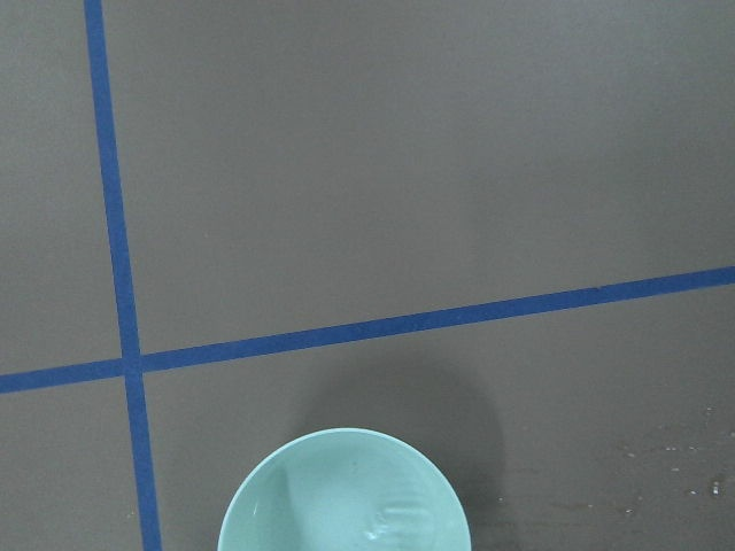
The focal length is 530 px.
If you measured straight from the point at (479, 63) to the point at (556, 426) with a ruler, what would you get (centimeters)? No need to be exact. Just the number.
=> 23
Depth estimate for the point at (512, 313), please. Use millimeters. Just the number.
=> 328
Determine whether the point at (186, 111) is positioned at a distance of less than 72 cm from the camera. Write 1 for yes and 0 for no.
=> 1
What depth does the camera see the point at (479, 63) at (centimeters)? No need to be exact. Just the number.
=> 34
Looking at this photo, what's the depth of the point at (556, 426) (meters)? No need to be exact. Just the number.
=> 0.32
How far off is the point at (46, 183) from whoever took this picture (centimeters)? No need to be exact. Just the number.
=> 32
